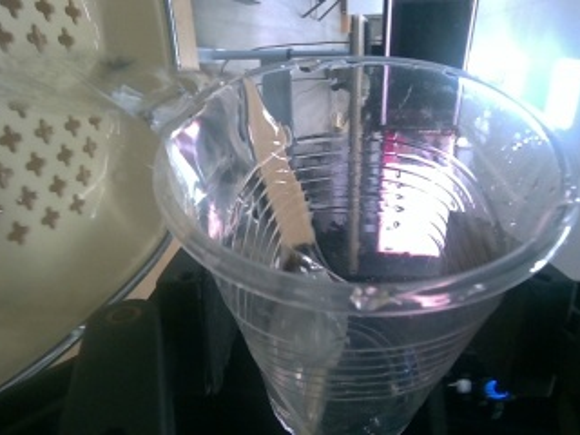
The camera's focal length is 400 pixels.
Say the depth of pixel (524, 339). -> roughly 7.1 cm
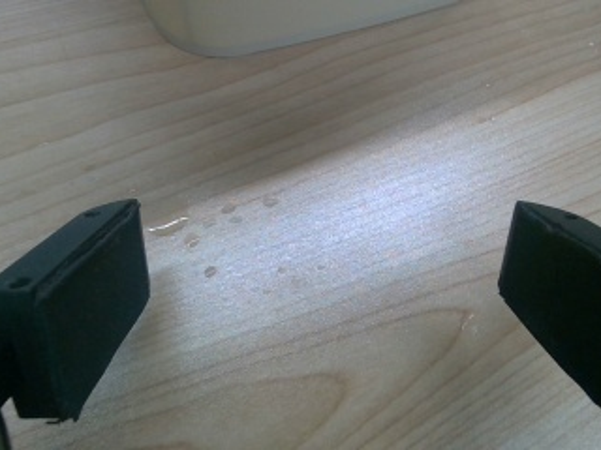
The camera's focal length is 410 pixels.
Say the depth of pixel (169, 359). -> roughly 10.4 cm
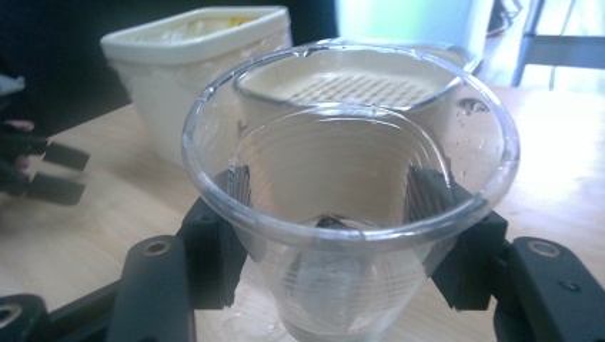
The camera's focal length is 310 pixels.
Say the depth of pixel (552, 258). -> roughly 6.2 cm
